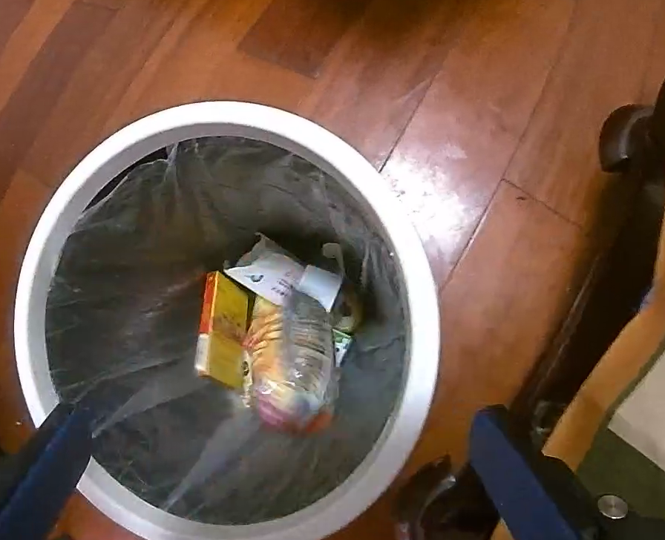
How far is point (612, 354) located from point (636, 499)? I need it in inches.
Approximately 4 inches.
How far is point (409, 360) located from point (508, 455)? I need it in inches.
Approximately 4 inches.
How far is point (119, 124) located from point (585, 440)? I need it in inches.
Approximately 24 inches.
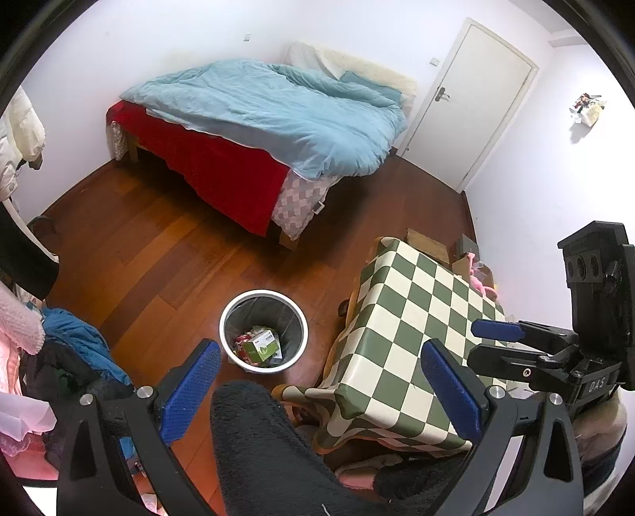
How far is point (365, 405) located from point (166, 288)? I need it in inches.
Approximately 35 inches.
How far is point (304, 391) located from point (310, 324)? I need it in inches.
Approximately 19 inches.
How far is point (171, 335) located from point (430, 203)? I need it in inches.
Approximately 89 inches.
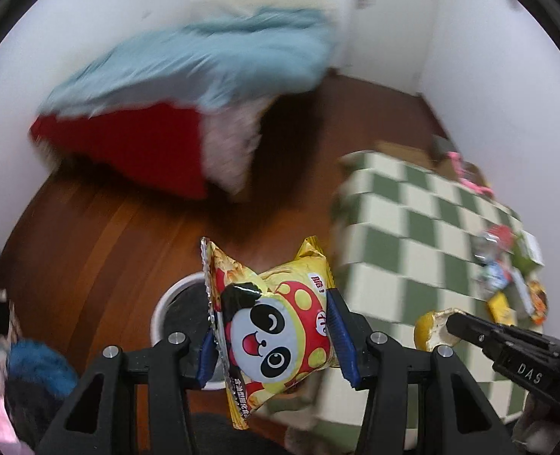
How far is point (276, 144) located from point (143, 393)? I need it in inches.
Approximately 50 inches.
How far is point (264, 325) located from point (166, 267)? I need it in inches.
Approximately 32 inches.
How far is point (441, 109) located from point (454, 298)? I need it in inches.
Approximately 80 inches.
